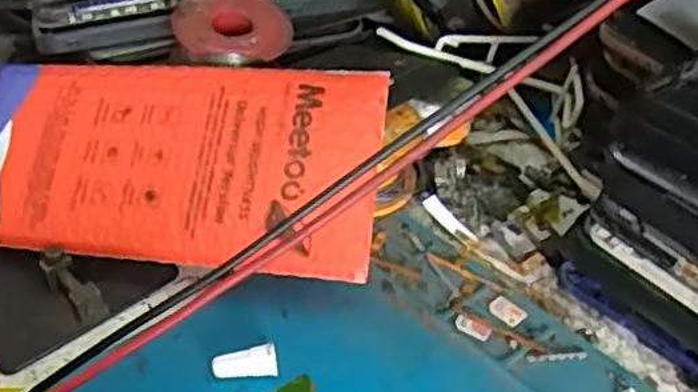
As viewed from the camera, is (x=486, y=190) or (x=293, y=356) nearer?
(x=293, y=356)

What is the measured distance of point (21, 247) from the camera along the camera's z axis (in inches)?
11.31

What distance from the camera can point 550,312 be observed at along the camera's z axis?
0.976 ft

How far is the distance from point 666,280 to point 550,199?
0.085 meters

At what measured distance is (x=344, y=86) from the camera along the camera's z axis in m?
0.309

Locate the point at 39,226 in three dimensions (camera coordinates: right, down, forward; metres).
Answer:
(-0.122, 0.011, 0.285)

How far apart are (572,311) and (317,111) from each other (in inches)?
4.78

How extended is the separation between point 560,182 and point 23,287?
23.3 centimetres

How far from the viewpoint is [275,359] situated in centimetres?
26.1

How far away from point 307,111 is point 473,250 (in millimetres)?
87

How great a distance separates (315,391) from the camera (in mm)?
260

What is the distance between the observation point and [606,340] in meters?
0.291

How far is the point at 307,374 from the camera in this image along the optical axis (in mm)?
265

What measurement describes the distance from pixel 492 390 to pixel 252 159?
12.0 cm

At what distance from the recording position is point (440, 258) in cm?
31.3

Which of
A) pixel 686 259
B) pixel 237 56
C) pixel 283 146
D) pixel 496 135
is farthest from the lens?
pixel 496 135

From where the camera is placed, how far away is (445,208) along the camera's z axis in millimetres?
332

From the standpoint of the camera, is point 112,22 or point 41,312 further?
point 112,22

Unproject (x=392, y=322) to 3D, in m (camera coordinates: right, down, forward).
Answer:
(0.016, 0.047, 0.287)

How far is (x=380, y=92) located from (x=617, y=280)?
0.370 ft

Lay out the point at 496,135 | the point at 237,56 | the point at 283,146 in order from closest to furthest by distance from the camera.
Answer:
the point at 283,146
the point at 237,56
the point at 496,135

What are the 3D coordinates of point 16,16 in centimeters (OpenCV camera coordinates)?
(-18.7, -10.2, 41.5)

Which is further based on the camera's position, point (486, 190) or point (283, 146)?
point (486, 190)
